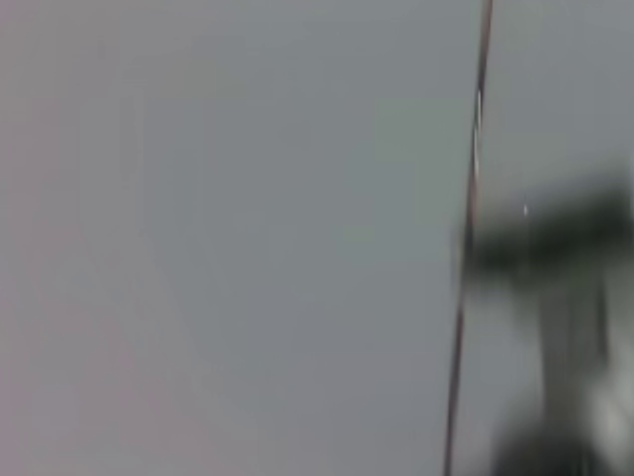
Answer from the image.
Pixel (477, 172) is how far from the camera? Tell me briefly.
The camera sees pixel (477, 172) at a depth of 843mm.

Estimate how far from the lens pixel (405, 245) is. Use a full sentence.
The distance between the camera and pixel (405, 245) comes out to 853mm.

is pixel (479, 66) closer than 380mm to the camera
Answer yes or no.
No

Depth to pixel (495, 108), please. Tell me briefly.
The z-distance from the camera to pixel (495, 108) is 842mm.

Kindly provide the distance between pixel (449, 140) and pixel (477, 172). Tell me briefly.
The real-world distance between pixel (449, 140) and pixel (477, 172) is approximately 30mm.

